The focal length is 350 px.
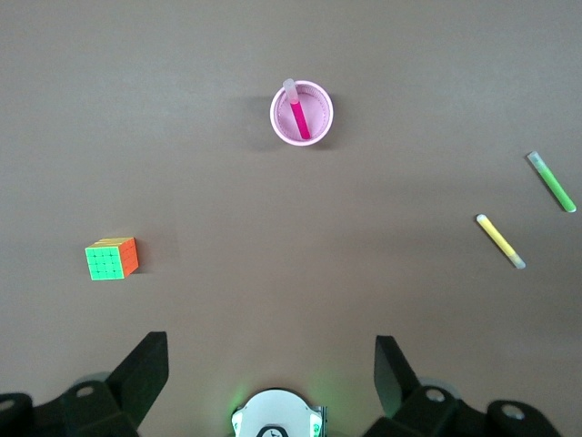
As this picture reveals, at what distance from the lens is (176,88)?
587 millimetres

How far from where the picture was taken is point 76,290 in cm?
68.2

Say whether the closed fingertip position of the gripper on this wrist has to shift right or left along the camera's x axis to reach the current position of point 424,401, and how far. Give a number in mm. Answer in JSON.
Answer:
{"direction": "right", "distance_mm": 48}

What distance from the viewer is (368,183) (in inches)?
24.35

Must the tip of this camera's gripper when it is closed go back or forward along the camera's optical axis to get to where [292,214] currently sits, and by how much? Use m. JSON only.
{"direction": "forward", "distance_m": 0.471}

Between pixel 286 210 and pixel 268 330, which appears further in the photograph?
pixel 268 330

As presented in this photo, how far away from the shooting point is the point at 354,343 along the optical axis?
69.6 centimetres

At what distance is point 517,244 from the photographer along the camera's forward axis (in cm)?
64.0

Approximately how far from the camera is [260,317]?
0.686 meters

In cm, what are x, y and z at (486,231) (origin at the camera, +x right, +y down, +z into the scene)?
(34.6, 1.7, 62.7)

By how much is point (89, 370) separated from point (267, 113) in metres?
0.636

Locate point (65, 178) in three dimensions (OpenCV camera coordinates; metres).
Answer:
(-0.409, -0.078, 0.628)

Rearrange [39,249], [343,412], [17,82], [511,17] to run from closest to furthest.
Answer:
[511,17]
[17,82]
[39,249]
[343,412]

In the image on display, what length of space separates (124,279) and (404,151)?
56.9 cm

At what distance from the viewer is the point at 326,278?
663 millimetres

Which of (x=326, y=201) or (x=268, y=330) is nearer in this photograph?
(x=326, y=201)

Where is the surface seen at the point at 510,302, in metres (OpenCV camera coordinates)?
(0.415, 0.153, 0.668)

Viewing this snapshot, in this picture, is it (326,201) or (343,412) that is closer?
(326,201)

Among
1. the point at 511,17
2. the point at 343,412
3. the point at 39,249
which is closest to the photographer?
the point at 511,17

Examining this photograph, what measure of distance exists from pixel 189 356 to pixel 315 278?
305mm

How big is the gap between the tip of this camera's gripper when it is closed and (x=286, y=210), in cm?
47.7

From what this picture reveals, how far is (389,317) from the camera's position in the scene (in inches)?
26.77

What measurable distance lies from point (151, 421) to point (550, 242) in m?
0.876

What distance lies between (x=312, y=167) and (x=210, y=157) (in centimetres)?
17.8

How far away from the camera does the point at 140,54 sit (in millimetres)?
574

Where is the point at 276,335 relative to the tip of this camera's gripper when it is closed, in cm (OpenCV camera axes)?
(-2.3, 16.1, 53.1)

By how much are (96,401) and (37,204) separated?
68.5cm
